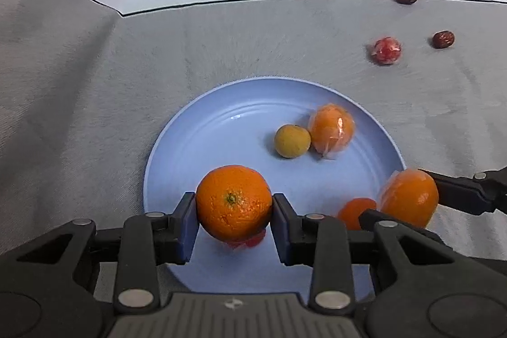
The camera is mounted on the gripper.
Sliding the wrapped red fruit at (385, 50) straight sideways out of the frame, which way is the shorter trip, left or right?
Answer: right
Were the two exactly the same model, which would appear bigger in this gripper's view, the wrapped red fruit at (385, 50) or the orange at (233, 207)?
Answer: the orange
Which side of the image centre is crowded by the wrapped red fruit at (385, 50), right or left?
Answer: right
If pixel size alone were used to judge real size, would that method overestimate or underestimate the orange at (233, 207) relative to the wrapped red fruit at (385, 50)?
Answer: overestimate
